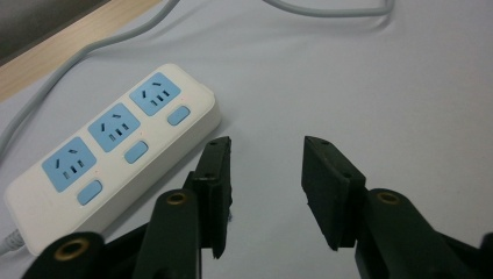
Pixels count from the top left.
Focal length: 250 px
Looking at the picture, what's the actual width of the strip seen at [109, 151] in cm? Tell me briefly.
roughly 7.5 cm
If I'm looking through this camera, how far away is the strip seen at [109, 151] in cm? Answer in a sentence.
I'd estimate 19.2 cm.
